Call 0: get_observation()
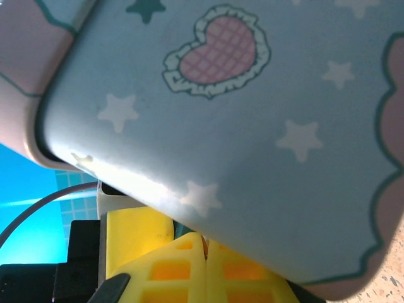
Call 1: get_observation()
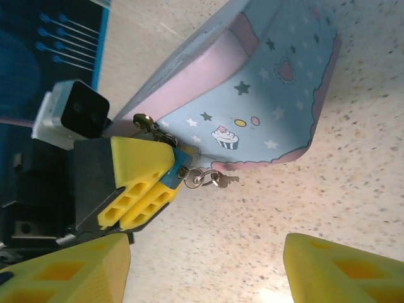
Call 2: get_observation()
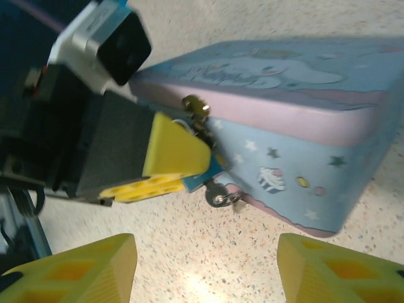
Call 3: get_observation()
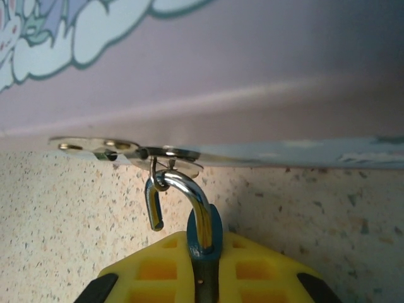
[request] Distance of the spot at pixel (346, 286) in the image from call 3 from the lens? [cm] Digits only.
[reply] 7.4
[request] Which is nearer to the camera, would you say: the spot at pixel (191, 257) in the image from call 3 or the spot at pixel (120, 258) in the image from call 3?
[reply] spot at pixel (191, 257) in the image from call 3
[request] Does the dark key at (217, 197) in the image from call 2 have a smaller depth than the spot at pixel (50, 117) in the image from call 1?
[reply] Yes.
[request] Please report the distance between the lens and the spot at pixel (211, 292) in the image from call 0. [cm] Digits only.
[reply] 5.6
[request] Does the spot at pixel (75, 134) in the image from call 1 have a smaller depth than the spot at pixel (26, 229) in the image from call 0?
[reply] Yes.
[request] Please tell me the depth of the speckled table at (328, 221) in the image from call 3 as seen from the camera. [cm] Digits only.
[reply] 8.0
